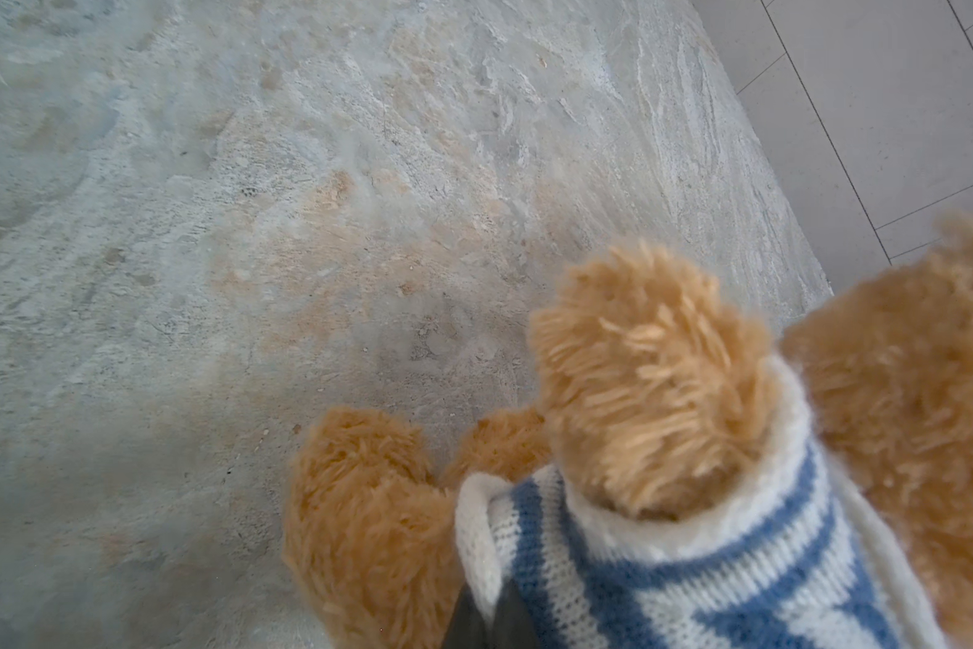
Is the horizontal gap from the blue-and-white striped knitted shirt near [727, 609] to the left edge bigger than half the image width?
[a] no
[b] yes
[b]
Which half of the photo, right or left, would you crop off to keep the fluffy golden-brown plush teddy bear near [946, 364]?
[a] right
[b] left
[b]
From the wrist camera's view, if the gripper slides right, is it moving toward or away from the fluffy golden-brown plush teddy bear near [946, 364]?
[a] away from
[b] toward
[b]
